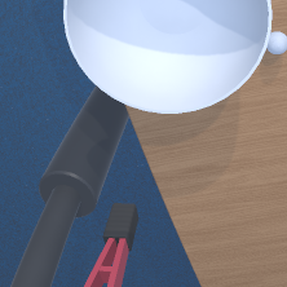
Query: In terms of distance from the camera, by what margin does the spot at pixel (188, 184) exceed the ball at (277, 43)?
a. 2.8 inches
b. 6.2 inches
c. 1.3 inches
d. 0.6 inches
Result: b.
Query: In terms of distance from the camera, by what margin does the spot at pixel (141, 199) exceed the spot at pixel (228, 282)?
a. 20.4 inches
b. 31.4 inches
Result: b.
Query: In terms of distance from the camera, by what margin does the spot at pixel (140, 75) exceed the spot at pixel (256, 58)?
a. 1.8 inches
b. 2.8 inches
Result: b.
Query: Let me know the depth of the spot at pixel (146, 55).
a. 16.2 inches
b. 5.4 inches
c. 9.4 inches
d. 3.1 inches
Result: a.
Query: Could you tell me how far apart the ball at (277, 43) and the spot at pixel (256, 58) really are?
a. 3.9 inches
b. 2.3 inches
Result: b.
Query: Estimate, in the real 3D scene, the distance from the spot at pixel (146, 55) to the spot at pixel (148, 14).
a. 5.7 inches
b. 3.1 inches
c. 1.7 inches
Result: c.
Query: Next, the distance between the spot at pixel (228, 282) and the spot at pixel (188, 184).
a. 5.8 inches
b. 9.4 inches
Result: b.
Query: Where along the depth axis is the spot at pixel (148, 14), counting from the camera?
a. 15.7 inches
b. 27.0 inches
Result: a.
